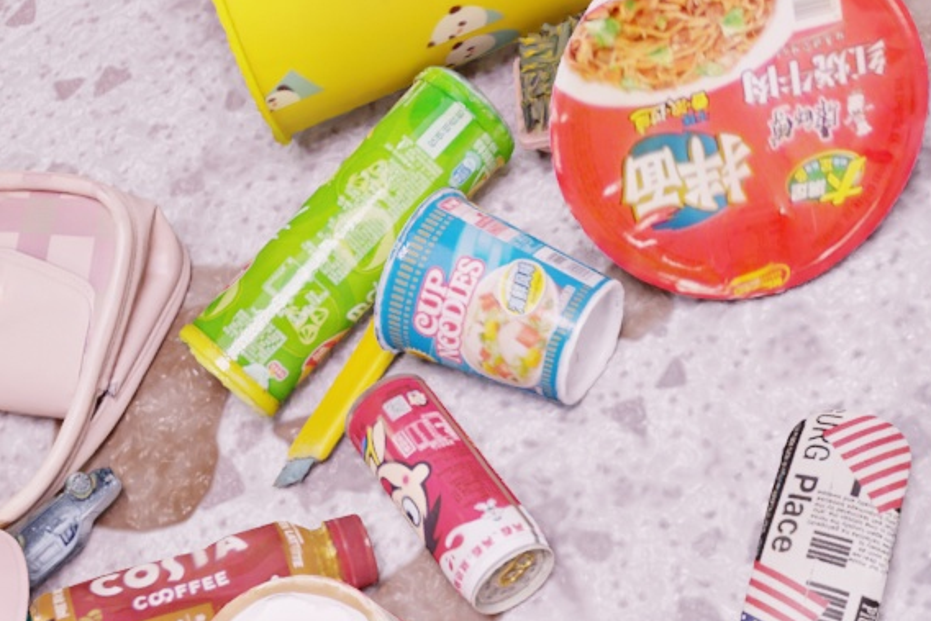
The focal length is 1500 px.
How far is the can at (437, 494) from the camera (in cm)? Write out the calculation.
Edge pixels: (368, 391), (528, 598)
True size parallel to the image plane ~ 13.8 cm
Apparent size = sqrt((528 - 368)**2 + (598 - 391)**2) = 262 px
Depth = focal length * true size / apparent size = 1500 * 13.8 / 262 = 79.0 cm
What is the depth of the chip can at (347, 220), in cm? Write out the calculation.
Edge pixels: (482, 96), (219, 381)
True size parallel to the image plane ~ 22.2 cm
Apparent size = sqrt((482 - 219)**2 + (381 - 96)**2) = 388 px
Depth = focal length * true size / apparent size = 1500 * 22.2 / 388 = 85.8 cm
